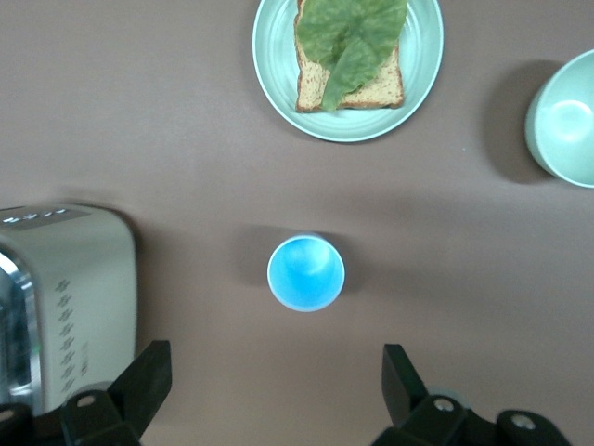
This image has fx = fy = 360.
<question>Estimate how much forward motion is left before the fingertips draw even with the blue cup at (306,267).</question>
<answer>27.2 cm</answer>
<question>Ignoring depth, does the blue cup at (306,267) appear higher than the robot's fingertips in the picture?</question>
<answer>Yes</answer>
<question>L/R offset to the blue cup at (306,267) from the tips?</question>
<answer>Right: 1.8 cm</answer>
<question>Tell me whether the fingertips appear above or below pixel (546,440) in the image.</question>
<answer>Above</answer>
